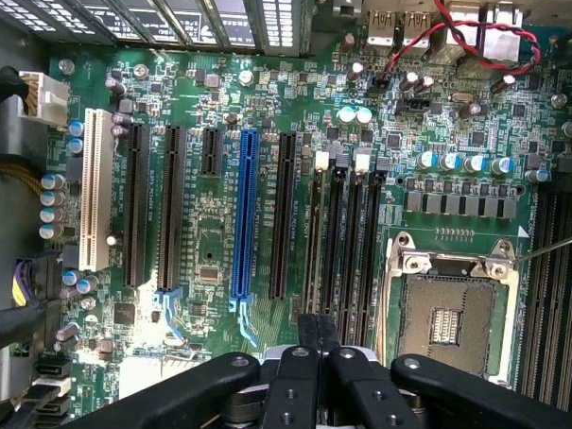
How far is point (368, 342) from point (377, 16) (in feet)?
0.560

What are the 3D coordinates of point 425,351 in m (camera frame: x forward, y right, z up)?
(0.207, 0.078, -0.077)

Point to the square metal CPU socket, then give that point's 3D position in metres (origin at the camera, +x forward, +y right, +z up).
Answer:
(448,305), at (0.205, 0.090, -0.051)

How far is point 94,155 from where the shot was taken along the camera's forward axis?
192mm

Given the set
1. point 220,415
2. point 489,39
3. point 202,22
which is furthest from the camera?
point 202,22

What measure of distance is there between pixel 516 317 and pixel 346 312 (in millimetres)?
96

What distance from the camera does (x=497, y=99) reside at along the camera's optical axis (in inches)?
7.92

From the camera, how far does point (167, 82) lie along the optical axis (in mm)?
203

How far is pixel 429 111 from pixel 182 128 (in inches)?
5.23

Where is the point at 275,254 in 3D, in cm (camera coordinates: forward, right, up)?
(20.1, -0.6, -2.2)

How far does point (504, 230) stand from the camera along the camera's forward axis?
20.4 cm

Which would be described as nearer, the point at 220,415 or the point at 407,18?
the point at 220,415

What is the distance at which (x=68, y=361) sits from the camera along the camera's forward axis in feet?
0.687

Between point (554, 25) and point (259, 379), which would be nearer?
point (259, 379)

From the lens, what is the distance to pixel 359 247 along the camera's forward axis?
204 mm

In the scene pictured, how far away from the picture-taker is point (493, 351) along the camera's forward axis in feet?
0.680

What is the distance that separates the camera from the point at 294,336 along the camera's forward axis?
0.686 feet

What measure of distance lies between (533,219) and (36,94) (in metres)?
0.266
